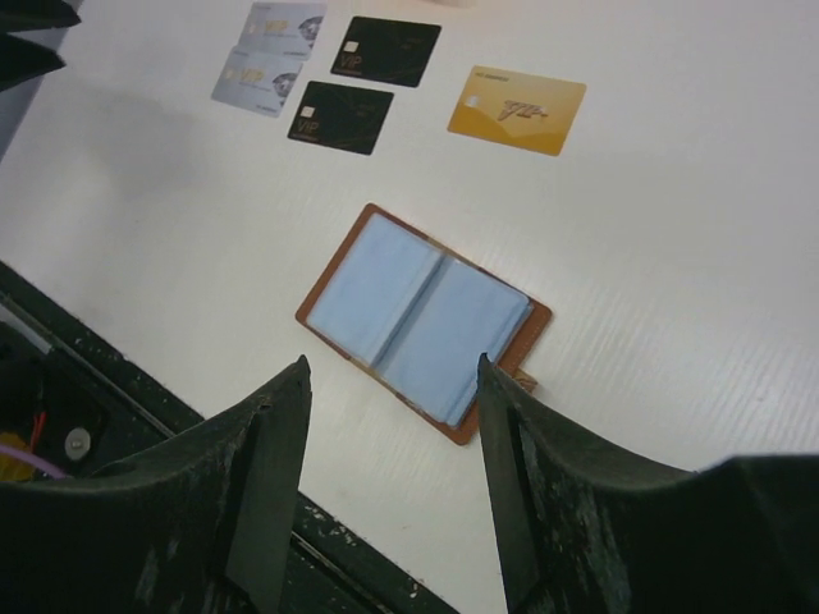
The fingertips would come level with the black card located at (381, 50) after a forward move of 33.7 cm.
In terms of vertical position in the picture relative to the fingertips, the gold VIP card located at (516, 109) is further up.
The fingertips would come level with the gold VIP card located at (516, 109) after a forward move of 25.2 cm.
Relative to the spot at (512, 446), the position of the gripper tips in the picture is higher.
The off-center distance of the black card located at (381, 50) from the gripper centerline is 1.6 cm left.
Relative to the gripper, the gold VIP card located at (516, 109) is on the right.
